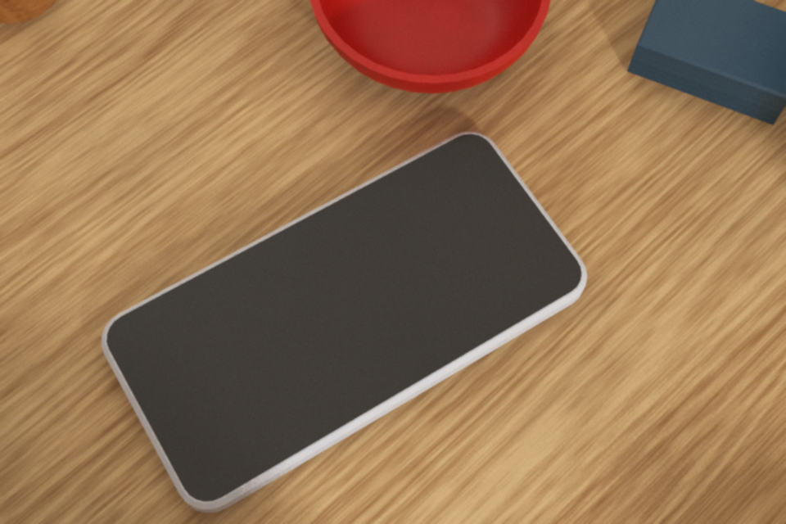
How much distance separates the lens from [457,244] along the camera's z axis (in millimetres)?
363

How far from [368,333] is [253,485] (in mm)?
59

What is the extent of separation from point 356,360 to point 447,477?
46 millimetres

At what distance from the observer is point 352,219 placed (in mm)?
366

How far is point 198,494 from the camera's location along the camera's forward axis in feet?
1.08

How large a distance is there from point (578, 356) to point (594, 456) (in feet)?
0.11

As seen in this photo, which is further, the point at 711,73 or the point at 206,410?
the point at 711,73

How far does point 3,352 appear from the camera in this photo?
0.35 meters

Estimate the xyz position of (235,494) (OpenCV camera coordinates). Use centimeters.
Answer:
(-4.7, 6.9, 32.9)

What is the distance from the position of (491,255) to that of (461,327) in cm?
2.8

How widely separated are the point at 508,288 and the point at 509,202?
3.1cm

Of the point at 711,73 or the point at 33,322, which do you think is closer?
the point at 33,322

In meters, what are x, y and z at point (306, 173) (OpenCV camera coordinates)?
(-0.030, -0.031, 0.382)

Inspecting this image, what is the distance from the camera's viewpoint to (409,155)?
0.39m

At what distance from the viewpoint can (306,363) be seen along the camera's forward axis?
34.5 cm

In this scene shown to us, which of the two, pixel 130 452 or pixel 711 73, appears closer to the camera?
pixel 130 452

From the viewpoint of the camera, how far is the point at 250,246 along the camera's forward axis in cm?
36.2

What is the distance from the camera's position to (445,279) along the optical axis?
35.8 cm

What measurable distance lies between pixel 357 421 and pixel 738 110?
0.584ft

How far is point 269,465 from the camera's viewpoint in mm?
332

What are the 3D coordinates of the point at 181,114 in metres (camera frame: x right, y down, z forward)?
(-0.075, -0.052, 0.391)
